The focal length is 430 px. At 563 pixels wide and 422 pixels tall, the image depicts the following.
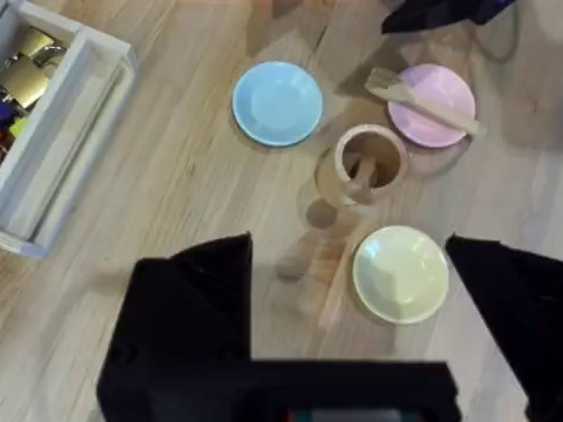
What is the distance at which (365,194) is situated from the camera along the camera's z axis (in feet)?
1.040

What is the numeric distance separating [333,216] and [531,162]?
192mm

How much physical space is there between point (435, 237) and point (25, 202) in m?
0.342

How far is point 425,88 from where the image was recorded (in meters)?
0.399

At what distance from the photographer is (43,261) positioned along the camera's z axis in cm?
33.1

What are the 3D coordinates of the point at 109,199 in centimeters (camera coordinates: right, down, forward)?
(-14.3, -0.9, 34.8)

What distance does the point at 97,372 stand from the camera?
319 mm

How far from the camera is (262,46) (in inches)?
15.57

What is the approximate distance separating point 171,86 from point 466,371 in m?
0.346

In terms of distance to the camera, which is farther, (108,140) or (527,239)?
(527,239)

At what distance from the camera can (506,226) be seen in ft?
1.269

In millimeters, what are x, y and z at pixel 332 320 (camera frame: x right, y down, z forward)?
(41, 89, 350)

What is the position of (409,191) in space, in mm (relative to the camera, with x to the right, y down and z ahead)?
(112, -17, 383)

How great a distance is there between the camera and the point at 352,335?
0.349 metres

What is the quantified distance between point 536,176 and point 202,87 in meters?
0.311

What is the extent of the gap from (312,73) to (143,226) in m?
0.205

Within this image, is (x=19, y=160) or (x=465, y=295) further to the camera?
(x=465, y=295)

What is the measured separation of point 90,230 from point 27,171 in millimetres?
66

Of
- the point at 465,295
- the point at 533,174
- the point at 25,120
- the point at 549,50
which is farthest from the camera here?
the point at 549,50

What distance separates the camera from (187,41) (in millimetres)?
387

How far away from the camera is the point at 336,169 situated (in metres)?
0.314

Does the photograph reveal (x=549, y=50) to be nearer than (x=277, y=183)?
No

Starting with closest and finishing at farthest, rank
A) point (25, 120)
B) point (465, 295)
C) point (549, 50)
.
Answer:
point (25, 120) < point (465, 295) < point (549, 50)
